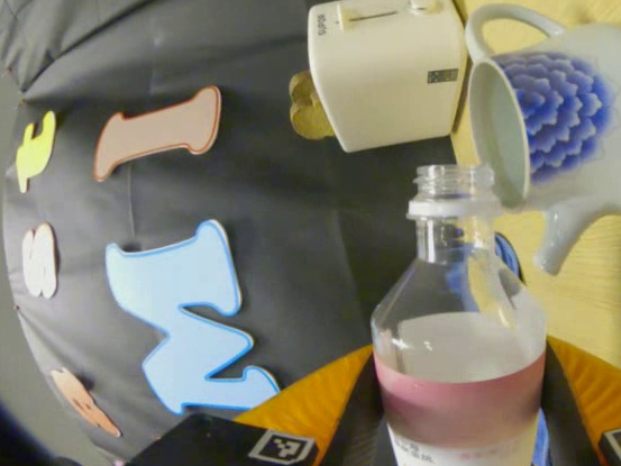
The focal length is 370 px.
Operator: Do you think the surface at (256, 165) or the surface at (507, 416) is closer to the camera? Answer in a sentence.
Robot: The surface at (507, 416) is nearer.
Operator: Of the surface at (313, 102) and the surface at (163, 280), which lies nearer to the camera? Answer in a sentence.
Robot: That's the surface at (313, 102).
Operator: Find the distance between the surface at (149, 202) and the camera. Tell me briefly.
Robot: 62.8 cm, roughly.
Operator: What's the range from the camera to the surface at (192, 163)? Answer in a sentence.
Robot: The camera is 60.9 cm from the surface at (192, 163).
